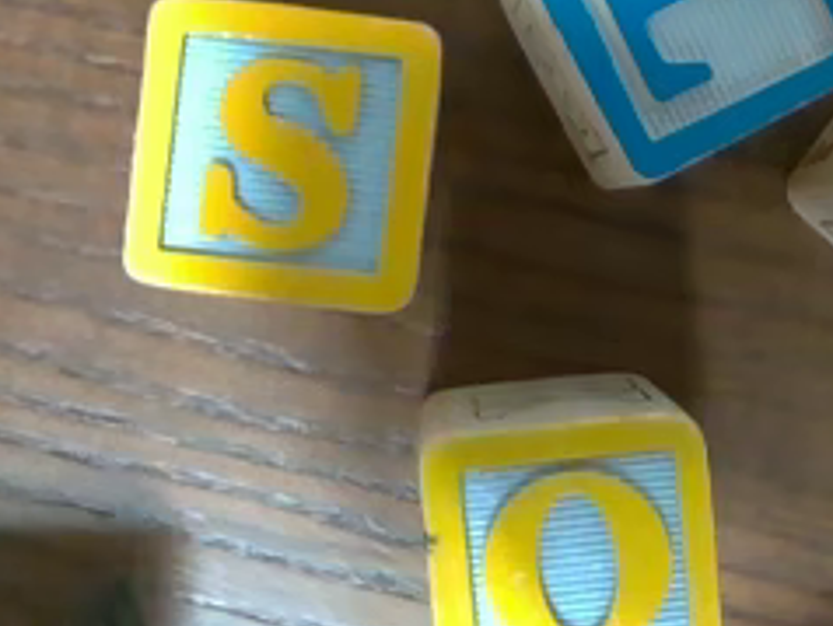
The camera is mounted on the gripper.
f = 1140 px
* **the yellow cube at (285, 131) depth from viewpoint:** 4.6 inches
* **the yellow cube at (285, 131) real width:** 1.2 inches
